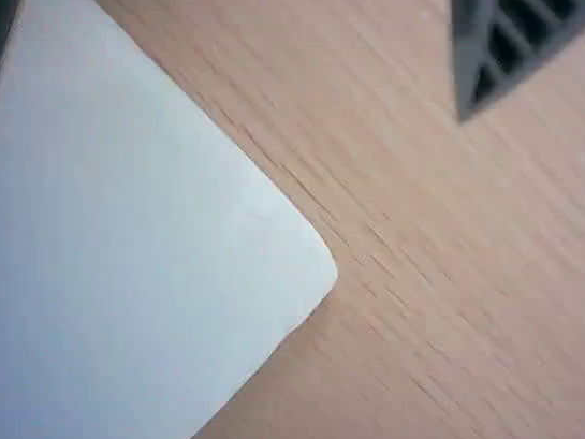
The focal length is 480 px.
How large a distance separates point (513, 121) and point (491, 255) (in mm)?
57

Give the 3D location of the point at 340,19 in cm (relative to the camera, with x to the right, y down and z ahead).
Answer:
(2.0, -8.3, 20.1)

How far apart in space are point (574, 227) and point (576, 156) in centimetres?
3.0

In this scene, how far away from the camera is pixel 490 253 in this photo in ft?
0.692

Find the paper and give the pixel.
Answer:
(300, 266)

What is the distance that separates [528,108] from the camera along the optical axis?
0.662 ft

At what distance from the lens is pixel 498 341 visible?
0.215m

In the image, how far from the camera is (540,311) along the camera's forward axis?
0.211 metres

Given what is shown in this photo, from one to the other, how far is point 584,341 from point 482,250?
0.190 ft

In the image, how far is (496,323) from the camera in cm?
21.4

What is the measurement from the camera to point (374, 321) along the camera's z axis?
0.723ft

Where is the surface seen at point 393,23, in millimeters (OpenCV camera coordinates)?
(41, -81, 199)

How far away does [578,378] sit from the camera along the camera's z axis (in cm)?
21.2

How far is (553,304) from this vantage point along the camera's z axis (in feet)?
0.689

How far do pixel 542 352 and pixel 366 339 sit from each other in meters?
0.075
